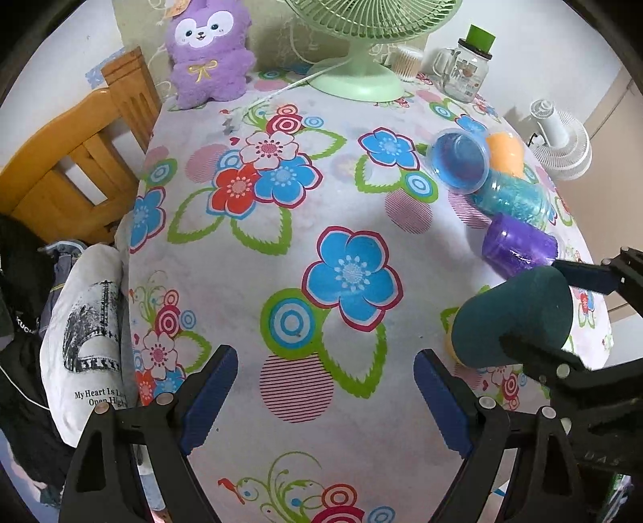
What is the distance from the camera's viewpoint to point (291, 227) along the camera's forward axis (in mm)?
225

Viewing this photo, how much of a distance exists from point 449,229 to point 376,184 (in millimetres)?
93

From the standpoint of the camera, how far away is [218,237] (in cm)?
21.7

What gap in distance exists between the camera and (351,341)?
0.195m

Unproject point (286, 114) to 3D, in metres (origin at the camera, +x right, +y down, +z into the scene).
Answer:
(-0.052, -0.230, 0.286)

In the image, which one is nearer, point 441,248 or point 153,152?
point 441,248

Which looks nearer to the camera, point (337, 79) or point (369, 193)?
point (369, 193)

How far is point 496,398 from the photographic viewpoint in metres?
0.182

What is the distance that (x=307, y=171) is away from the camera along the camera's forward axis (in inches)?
9.81

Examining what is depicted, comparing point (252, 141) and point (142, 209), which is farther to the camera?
point (252, 141)

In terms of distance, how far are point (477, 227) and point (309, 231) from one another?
0.193m

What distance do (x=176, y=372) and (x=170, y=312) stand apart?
53 millimetres

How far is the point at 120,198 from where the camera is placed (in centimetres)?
43.8

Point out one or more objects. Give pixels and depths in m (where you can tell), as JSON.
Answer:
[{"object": "green lid", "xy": [481, 39]}, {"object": "flowered tablecloth", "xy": [281, 250], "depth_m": 0.217}]

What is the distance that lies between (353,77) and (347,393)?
0.440 m

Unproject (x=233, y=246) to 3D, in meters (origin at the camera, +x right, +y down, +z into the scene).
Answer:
(-0.083, -0.030, 0.215)

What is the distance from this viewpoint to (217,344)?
0.186m

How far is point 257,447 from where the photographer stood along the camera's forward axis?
160mm
